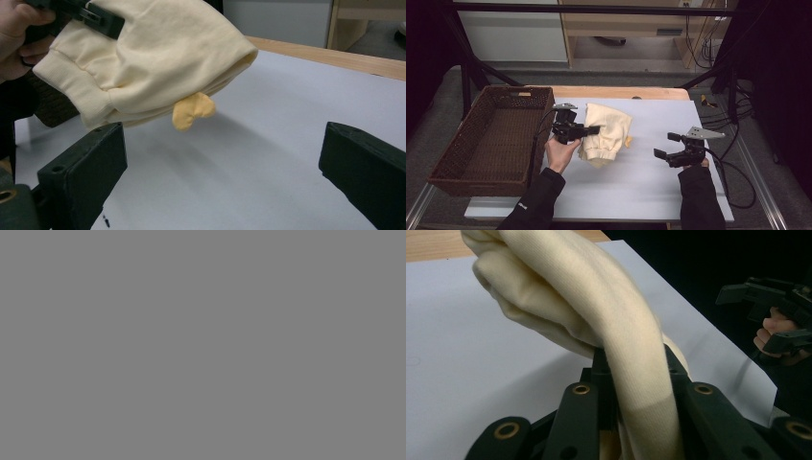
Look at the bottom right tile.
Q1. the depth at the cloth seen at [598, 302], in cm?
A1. Somewhere near 7.3 cm.

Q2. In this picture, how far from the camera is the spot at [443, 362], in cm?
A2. Roughly 20.7 cm from the viewpoint.

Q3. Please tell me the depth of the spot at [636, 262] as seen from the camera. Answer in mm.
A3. Its depth is about 503 mm.

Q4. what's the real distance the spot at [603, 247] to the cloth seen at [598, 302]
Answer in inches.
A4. Looks like 18.1 in.

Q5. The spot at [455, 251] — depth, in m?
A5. The spot at [455, 251] sits about 0.318 m away.

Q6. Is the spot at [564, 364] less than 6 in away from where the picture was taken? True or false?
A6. false

